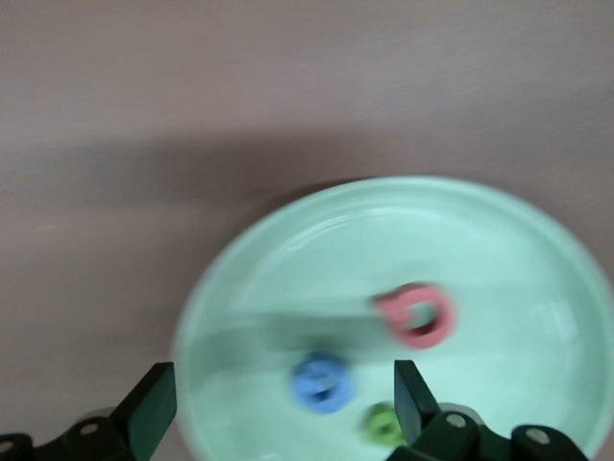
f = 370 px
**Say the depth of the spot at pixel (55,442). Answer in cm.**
10.3

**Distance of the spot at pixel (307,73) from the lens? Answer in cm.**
15.8

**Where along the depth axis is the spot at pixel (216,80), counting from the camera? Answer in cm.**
16.1

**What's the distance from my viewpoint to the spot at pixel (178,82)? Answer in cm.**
16.2

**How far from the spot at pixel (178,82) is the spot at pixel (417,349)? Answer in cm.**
16.9

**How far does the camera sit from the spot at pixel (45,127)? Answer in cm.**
17.0

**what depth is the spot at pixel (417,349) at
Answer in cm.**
18.6

